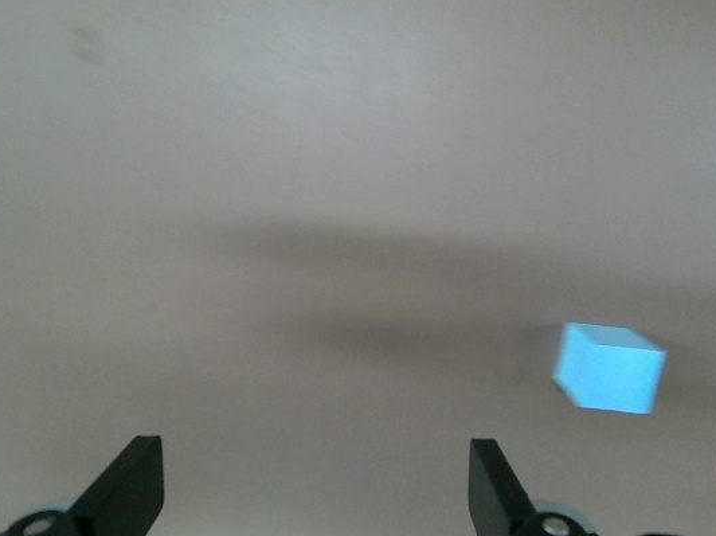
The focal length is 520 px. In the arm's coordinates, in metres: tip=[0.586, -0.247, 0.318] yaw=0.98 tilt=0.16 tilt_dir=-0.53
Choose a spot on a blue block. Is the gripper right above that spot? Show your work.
Blue block: at (607, 367)
Spot straight below the gripper: (335, 234)
Offset right in the picture ≈ 0.234 m
Offset up in the picture ≈ -0.110 m
Picture right, in the arm's axes = (cos(yaw), sin(yaw)) = (cos(0.98), sin(0.98)) = (0.557, 0.830)
Picture up, in the arm's axes = (-sin(yaw), cos(yaw)) = (-0.830, 0.557)
Move = offset right × picture right + offset up × picture up = 0.234 × (0.557, 0.830) + (-0.110) × (-0.830, 0.557) = (0.222, 0.133) m
Target = tip + move = (0.586, -0.247) + (0.222, 0.133) = (0.808, -0.114) m
Length of the move = √(0.222² + 0.133²) = 0.259 m
Lined up (within 0.02 m)? 0.259 ≥ 0.02, so no
